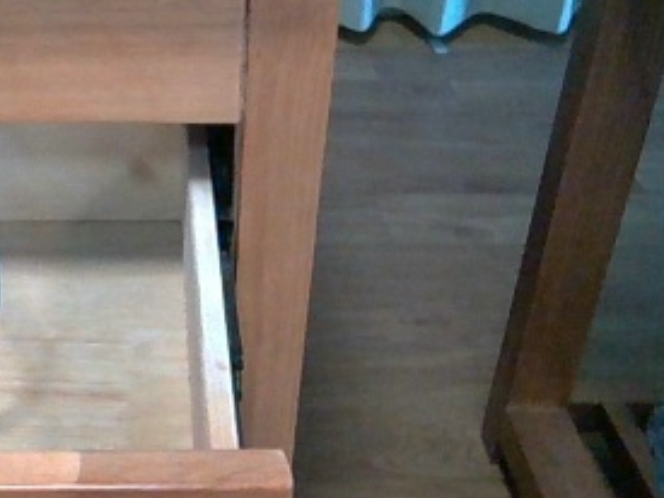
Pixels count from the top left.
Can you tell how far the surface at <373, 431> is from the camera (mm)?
848
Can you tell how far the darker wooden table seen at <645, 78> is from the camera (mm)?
645
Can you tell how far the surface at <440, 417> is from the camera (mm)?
871
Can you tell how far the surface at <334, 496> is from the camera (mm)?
785
